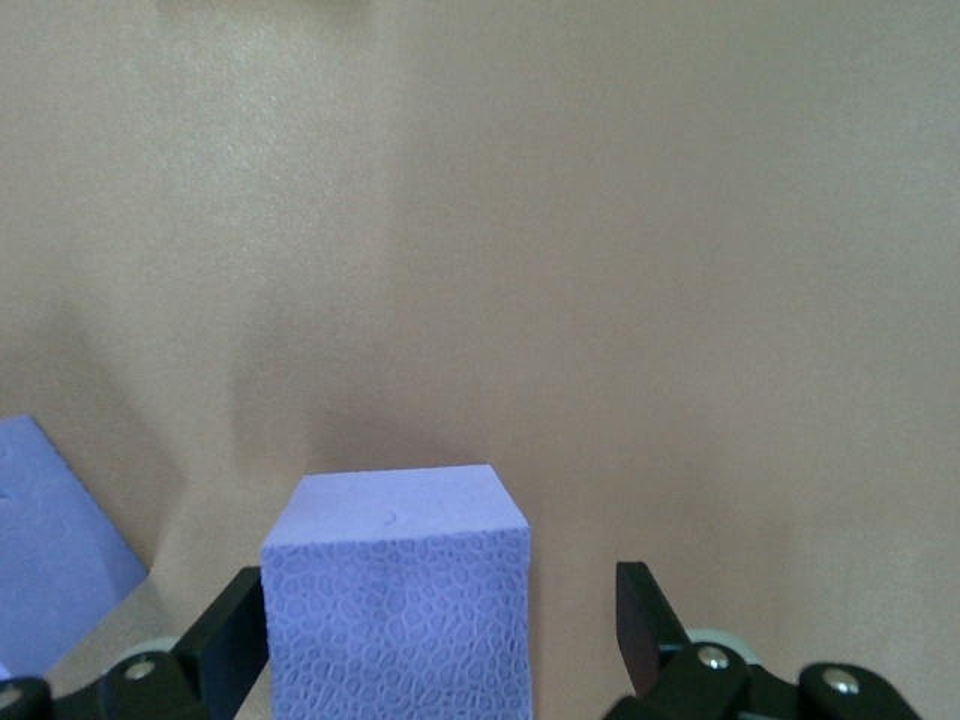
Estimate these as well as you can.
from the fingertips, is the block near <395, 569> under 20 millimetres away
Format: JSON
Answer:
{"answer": false}
